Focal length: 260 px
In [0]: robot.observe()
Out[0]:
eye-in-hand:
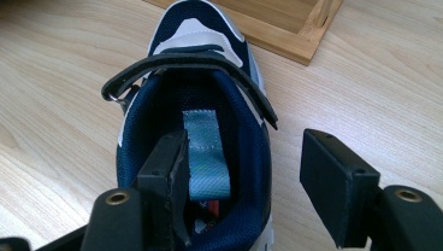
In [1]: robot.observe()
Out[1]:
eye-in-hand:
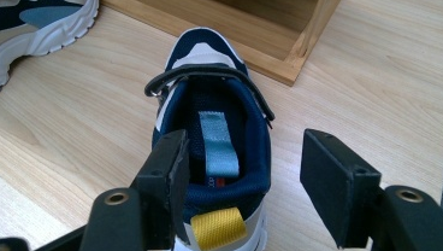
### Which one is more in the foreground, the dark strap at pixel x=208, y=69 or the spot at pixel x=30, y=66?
the dark strap at pixel x=208, y=69

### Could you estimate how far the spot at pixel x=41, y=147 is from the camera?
24.2 centimetres

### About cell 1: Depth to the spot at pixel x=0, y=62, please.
27.3 centimetres

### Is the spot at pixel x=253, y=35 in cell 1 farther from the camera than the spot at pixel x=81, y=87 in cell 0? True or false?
true

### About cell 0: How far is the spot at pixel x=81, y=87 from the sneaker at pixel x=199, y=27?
12.7 centimetres

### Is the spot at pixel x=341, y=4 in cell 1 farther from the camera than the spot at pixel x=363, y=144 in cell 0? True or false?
true

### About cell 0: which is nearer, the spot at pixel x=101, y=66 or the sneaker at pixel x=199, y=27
the sneaker at pixel x=199, y=27

